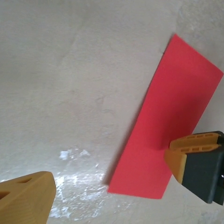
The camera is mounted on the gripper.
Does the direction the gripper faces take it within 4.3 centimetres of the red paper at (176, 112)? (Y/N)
N

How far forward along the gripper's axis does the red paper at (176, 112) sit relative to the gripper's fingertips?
14.8 centimetres from the fingertips.

